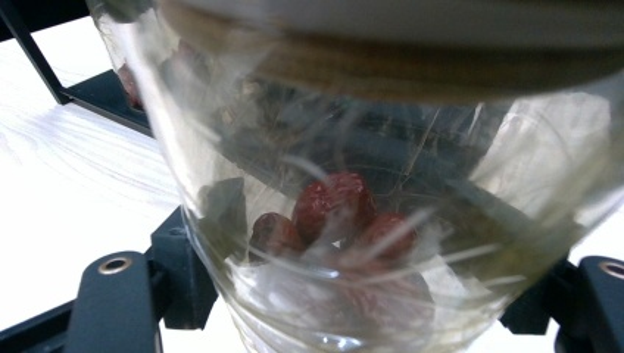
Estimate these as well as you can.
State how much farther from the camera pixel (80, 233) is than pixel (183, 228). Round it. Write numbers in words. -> Fourteen centimetres
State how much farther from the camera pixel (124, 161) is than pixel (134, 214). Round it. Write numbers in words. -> Four centimetres
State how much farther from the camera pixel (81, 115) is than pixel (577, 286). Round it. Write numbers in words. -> Twenty-five centimetres
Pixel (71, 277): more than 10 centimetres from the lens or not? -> Yes
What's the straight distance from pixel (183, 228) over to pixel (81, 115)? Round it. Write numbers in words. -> Thirty-two centimetres
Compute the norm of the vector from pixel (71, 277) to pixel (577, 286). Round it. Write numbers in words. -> Twenty-four centimetres
